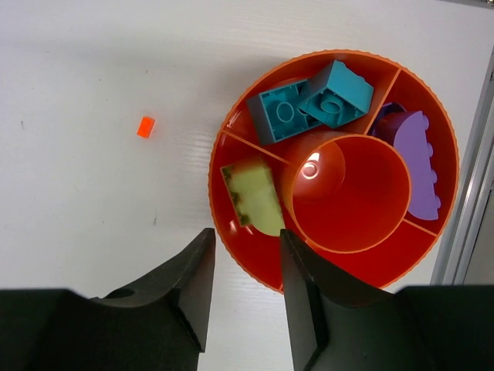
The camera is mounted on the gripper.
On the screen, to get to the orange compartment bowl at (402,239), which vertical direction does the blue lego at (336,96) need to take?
Down.
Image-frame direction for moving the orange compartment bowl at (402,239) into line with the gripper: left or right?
Left.
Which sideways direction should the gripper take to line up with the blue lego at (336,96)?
Right.
